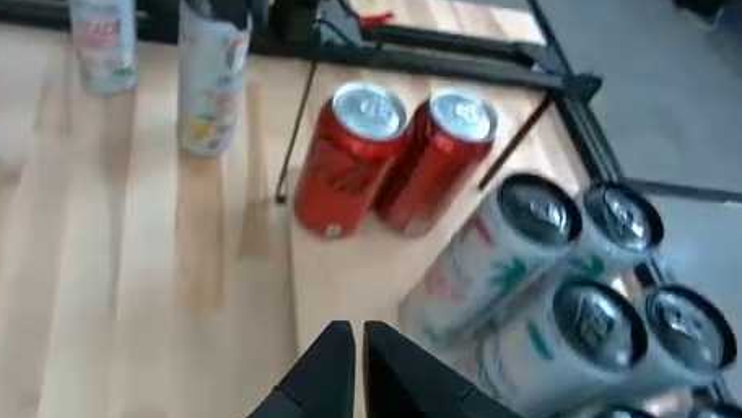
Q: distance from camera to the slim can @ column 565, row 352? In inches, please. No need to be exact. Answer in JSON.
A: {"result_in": 10}
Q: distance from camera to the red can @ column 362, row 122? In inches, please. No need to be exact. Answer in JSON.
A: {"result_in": 14}
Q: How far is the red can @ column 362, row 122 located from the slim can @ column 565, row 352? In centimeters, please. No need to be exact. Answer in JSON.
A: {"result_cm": 19}
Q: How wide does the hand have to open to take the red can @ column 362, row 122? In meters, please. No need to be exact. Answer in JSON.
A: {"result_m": 0.06}
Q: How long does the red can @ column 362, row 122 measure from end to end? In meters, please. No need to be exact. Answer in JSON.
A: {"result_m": 0.13}
